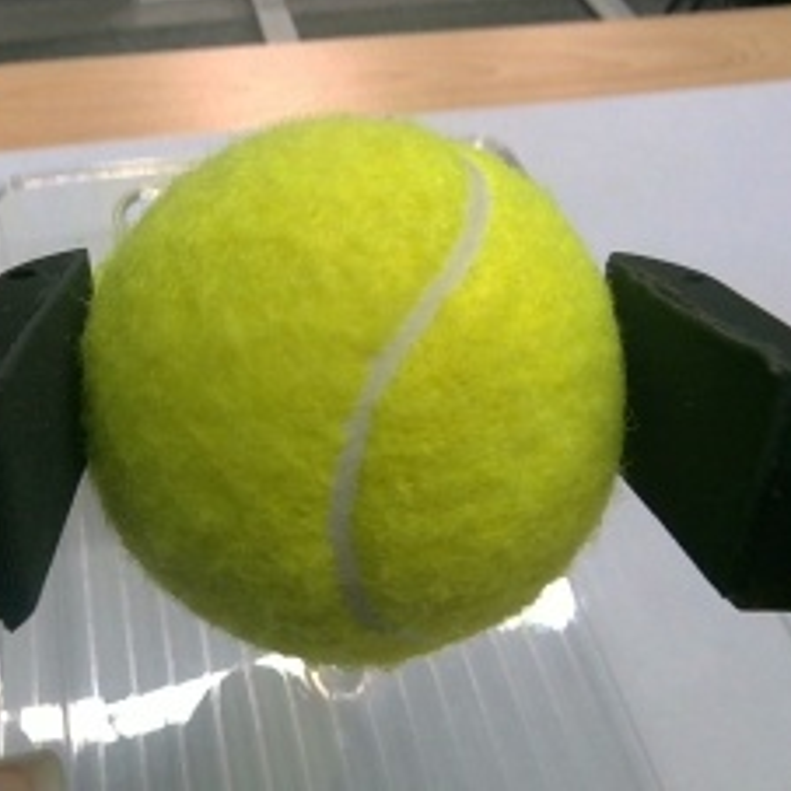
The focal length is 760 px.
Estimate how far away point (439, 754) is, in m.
0.200
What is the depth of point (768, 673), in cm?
22.1
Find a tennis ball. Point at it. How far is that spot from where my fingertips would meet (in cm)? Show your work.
Where the fingertips would meet: at (330, 338), depth ≈ 10.8 cm
Tennis ball: at (351, 344), depth ≈ 7.8 cm
Forward = object depth - fingertip depth = 7.8 - 10.8 = -3.0 cm
Right of the fingertips ≈ 0.1 cm
Down from the fingertips ≈ 0.2 cm
Straight-line distance = sqrt(forward^2 + right^2 + down^2) = sqrt((-3.0)^2 + 0.1^2 + 0.2^2) = 3.0 cm
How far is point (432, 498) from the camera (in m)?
0.081
